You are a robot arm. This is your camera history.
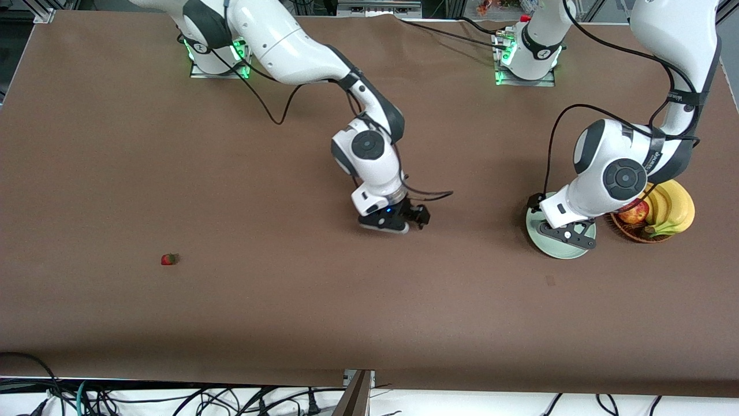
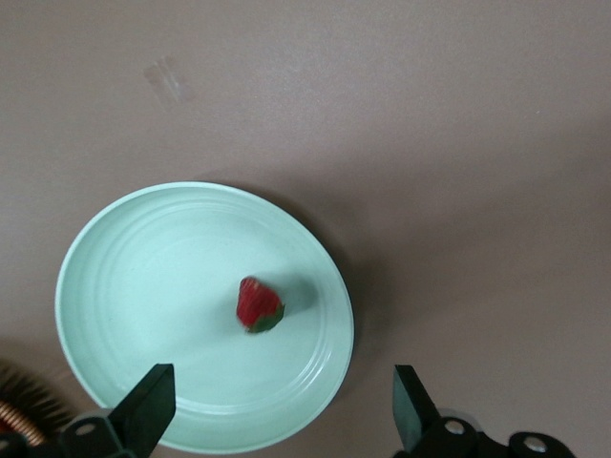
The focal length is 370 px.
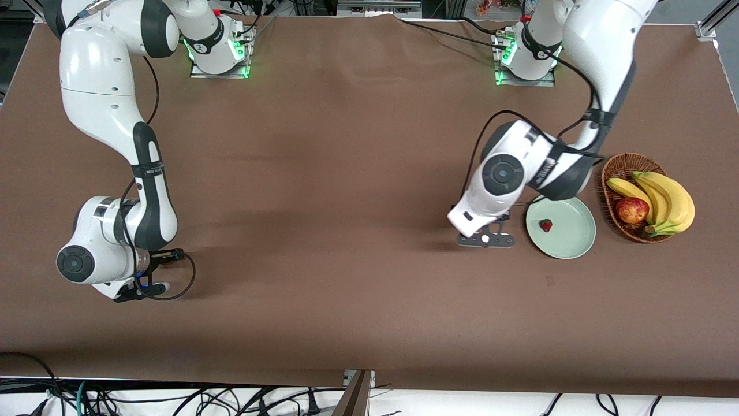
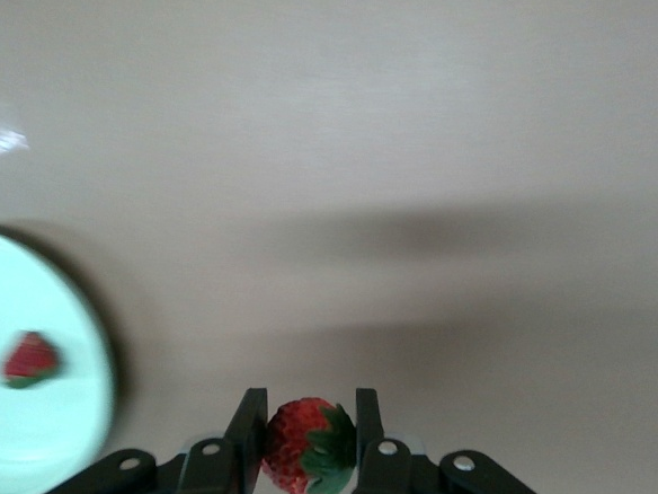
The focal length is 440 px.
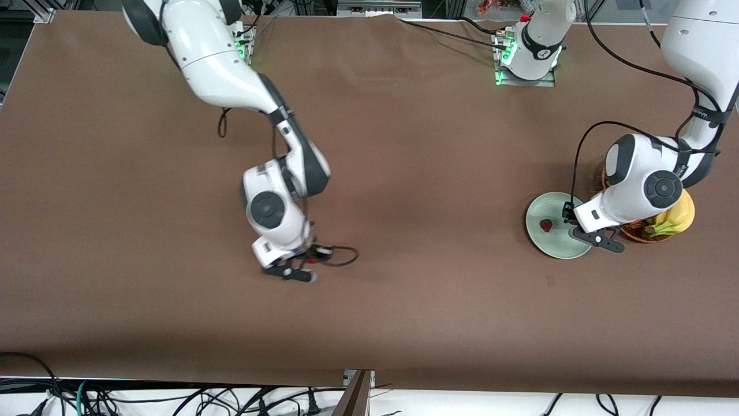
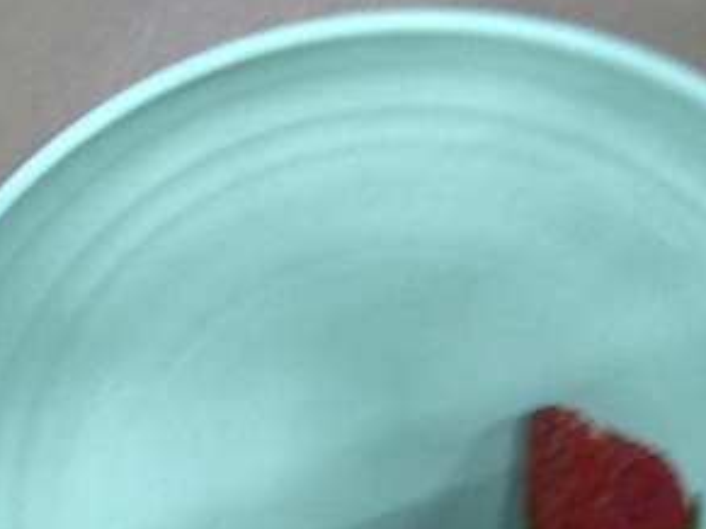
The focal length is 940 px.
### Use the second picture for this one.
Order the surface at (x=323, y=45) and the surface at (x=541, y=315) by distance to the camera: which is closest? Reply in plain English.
It's the surface at (x=323, y=45).

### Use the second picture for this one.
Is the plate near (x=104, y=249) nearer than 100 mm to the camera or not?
no

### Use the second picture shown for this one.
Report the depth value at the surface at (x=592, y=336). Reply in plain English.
I'd estimate 262 mm.

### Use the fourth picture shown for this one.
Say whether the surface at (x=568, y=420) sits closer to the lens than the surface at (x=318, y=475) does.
no

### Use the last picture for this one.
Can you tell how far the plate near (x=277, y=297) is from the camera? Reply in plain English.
Maybe 175 mm.

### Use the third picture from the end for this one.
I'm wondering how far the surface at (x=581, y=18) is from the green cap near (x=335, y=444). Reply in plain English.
239 mm or so.

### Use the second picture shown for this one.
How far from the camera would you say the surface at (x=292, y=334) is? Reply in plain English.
It's roughly 263 mm from the lens.

